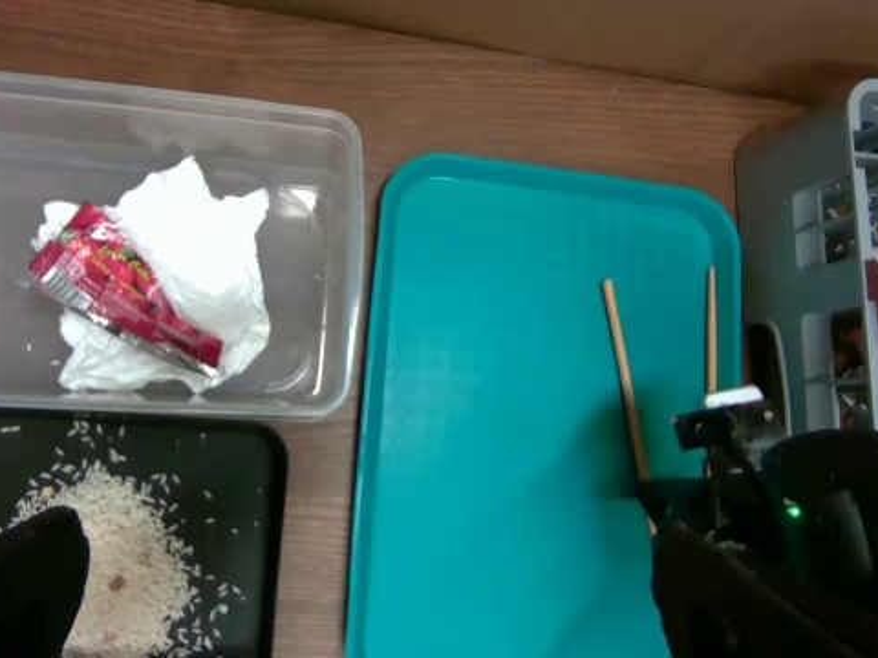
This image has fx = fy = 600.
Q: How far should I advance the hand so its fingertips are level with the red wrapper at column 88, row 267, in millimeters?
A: 285
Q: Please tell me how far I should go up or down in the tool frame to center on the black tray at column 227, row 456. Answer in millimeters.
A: down 194
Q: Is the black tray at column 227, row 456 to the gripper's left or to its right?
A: left
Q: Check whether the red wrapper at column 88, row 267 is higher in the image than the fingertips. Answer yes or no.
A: Yes
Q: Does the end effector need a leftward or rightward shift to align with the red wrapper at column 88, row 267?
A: left
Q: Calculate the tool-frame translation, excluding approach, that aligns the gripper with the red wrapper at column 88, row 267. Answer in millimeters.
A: left 181; down 58
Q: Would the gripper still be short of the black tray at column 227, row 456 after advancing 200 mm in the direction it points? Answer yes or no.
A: Yes
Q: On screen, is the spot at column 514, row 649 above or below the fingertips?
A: Below
